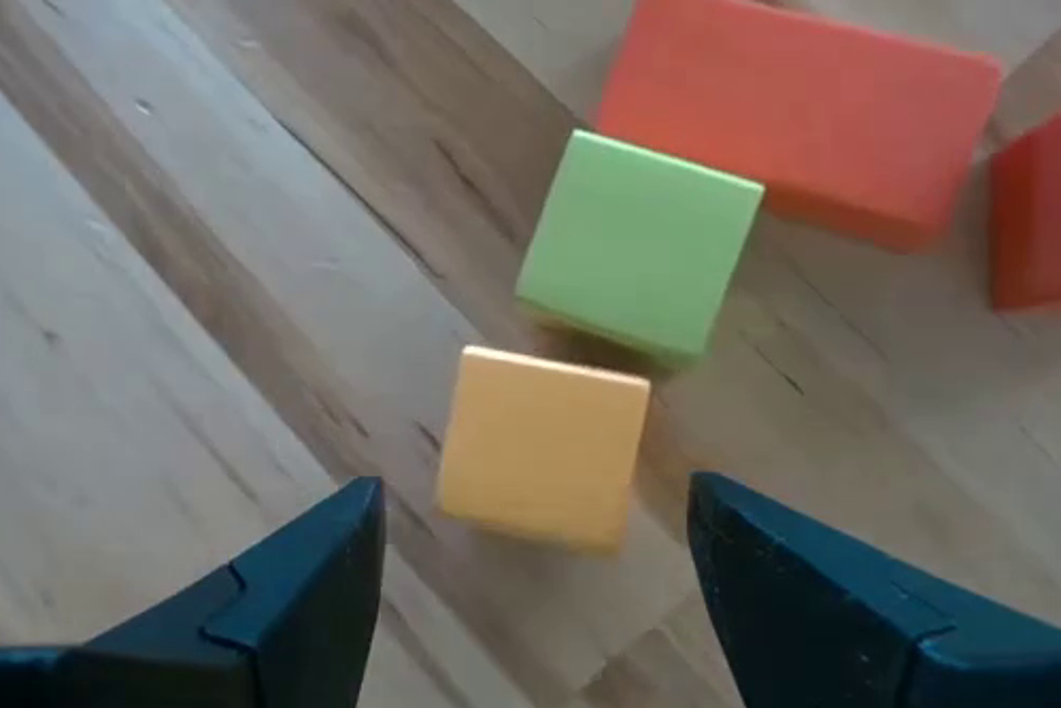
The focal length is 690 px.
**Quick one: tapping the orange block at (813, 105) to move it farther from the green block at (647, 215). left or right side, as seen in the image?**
left

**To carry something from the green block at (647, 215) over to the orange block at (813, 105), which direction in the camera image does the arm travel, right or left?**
right

